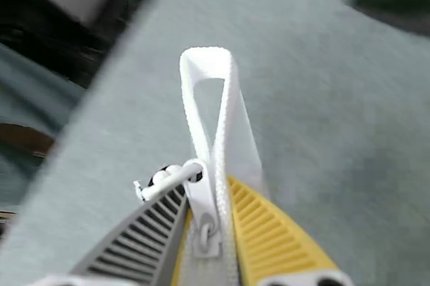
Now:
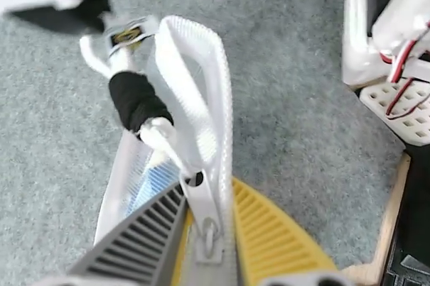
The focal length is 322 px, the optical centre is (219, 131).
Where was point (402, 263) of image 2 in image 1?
out of view
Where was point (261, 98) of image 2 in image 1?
[417, 185]
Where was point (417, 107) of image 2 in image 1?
out of view
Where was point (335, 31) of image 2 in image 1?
out of view
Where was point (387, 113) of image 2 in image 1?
out of view
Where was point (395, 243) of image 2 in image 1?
out of view
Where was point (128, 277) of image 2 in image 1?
on the gripper
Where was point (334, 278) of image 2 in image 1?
on the gripper
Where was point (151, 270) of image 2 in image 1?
on the gripper
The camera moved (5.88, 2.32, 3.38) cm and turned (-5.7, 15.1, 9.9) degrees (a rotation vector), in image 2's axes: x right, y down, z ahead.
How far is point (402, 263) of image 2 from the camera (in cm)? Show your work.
In image 1: out of view, so can't triangulate
Depth ≈ 23.9 cm
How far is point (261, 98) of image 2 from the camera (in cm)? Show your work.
In image 1: (417, 185)
Lens distortion: small
Without the rotation = (417, 185) rotated by (5.7, -15.1, -9.9) degrees = (317, 124)
Disparity in x = 317 − 261 = 56 px
Pixels from centre = 317 − 219 = 98 px
Depth = (focal length × move right − pixels from centre × move ahead) ÷ disparity = (322 × 5.88 − 98 × 3.38) ÷ 56 = (1893.36 − 331.24) ÷ 56 = 1562.12 ÷ 56 = 27.9 cm
